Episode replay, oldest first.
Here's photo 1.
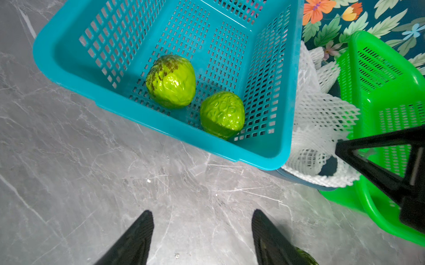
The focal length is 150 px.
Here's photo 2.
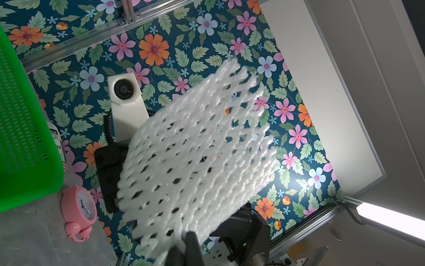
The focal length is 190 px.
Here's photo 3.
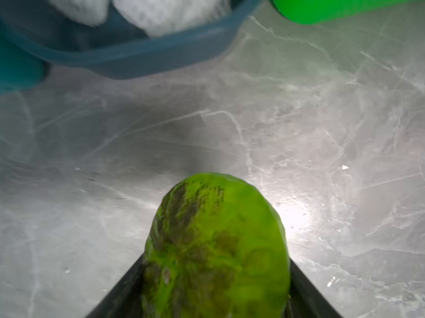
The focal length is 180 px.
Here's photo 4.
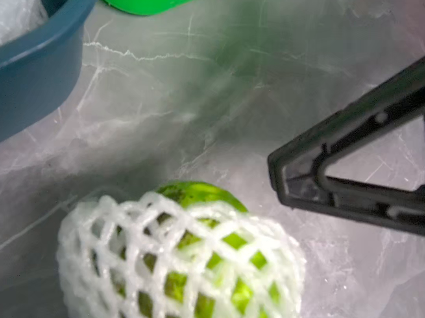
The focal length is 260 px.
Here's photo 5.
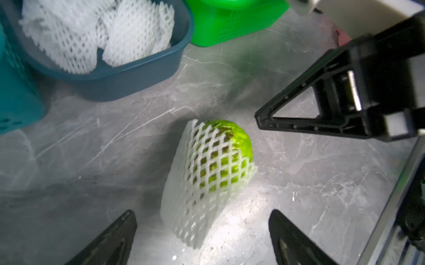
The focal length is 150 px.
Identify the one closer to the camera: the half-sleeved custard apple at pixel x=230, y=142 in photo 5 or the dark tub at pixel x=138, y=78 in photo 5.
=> The half-sleeved custard apple.
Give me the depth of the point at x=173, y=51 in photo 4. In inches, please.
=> Around 7.0 in.
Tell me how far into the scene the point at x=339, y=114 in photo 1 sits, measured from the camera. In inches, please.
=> Around 9.6 in.
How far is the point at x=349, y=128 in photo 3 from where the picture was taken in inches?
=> Around 6.8 in.
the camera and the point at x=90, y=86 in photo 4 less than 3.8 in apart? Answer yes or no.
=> No.
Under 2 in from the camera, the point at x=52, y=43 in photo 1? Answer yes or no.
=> No.
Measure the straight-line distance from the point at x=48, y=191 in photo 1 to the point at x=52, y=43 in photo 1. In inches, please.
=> Around 6.4 in.
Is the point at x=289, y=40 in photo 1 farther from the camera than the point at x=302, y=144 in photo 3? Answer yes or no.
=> Yes.
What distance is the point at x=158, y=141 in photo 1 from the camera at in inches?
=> Around 9.2 in.
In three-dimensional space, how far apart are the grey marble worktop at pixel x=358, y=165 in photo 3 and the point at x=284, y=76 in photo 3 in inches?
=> Around 4.4 in.
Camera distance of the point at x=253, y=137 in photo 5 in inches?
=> Around 9.0 in.
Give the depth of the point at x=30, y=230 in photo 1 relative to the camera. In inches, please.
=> Around 6.7 in.
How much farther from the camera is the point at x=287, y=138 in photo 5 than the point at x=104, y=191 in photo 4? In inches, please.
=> 4.4 in.
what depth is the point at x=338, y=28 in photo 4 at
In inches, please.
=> Around 10.0 in.
